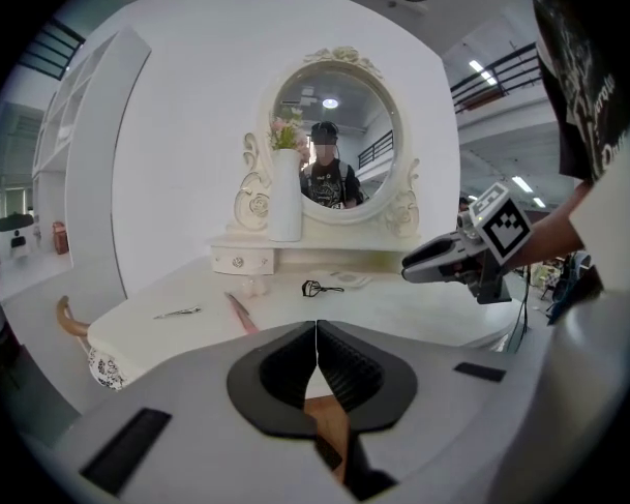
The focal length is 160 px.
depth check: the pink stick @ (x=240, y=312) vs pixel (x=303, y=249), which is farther It would be pixel (x=303, y=249).
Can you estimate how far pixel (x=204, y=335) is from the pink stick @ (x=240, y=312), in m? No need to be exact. Somewhere around 0.07 m.
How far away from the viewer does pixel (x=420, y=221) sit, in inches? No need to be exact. It's 22 in away.
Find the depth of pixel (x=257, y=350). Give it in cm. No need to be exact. Roughly 7 cm.
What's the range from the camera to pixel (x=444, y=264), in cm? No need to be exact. It's about 18 cm away.
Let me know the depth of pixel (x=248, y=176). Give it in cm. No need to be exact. It's about 43 cm away.
